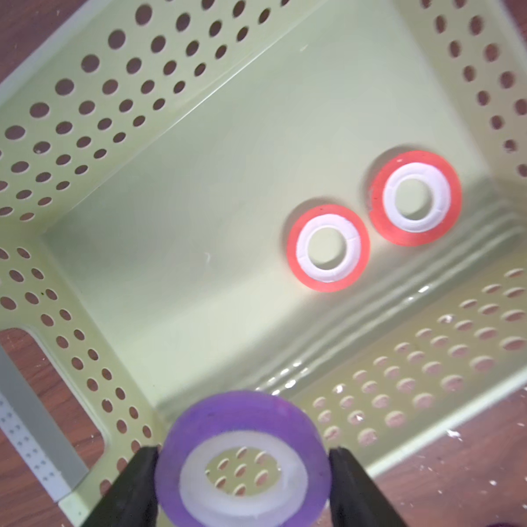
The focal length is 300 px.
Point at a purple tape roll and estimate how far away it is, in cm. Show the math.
Location: (235, 420)
Edges: (159, 459), (327, 459)
Size in the image = 327 - 159 = 168 px
Physical size ~ 4.7 cm
Depth = focal length * physical size / size in the image = 300 * 4.7 / 168 = 8.4 cm
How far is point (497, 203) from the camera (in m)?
0.19
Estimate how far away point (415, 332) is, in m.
0.18
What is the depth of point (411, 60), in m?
0.19
